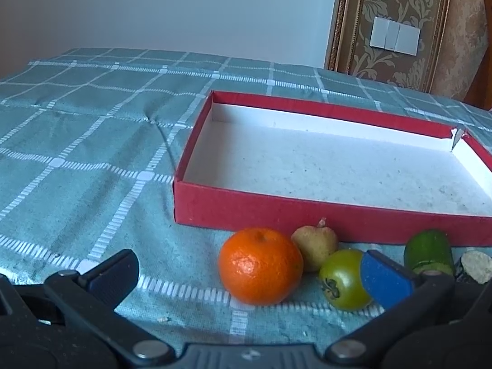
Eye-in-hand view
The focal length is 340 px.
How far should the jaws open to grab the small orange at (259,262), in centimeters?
Something like 4.2cm.

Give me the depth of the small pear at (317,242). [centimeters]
I'd estimate 18.6cm.

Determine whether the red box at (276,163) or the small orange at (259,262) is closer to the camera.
The closer one is the small orange.

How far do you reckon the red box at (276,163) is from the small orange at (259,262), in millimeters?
Best guess: 156mm.

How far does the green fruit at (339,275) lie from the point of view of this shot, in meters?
Close to 0.163m.

